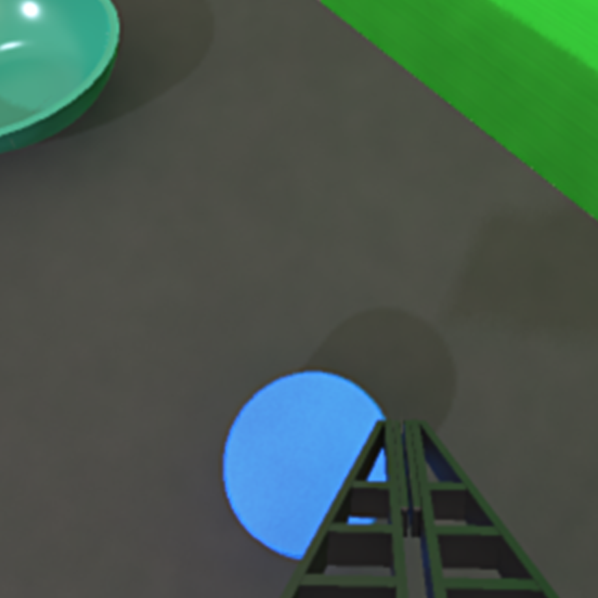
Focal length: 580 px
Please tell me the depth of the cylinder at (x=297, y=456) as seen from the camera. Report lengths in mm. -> 140
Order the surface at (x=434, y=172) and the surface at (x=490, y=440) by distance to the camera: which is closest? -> surface at (x=490, y=440)
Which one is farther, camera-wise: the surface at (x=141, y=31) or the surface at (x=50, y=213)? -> surface at (x=141, y=31)
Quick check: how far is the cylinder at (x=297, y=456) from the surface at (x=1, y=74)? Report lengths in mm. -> 185
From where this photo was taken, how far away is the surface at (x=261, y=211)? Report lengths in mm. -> 193
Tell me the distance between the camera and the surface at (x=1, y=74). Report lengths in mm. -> 222
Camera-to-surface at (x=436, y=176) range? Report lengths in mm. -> 194
